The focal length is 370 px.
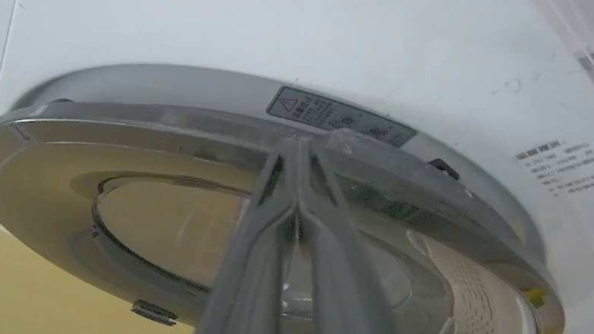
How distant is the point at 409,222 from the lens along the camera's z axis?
16.0 cm

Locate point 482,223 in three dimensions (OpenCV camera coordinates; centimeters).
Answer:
(8.0, 2.4, 16.3)

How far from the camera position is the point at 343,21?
0.140 meters

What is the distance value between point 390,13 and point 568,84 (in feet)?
0.259

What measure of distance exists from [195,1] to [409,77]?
96mm

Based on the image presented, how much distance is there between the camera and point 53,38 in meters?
0.185

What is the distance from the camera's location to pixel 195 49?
16.8 cm

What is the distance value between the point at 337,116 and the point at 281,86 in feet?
0.102

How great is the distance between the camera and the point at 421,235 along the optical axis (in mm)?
169

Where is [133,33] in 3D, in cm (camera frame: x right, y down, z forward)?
(-7.7, -6.3, 16.8)

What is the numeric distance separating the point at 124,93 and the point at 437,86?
158 millimetres

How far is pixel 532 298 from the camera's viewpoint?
20.5 centimetres

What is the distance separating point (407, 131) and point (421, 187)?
4.0 cm

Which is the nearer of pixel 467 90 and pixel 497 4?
pixel 497 4

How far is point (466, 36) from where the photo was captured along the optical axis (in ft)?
0.446

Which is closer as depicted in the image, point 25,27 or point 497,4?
point 497,4

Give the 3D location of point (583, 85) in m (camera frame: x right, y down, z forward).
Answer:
(0.115, -0.033, 0.146)

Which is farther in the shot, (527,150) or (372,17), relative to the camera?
(527,150)

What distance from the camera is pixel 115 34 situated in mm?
172

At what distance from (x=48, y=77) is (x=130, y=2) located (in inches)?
3.85

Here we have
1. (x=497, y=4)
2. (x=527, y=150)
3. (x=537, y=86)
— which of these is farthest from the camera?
(x=527, y=150)

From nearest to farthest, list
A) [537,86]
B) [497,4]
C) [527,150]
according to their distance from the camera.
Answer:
[497,4], [537,86], [527,150]

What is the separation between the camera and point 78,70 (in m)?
0.200
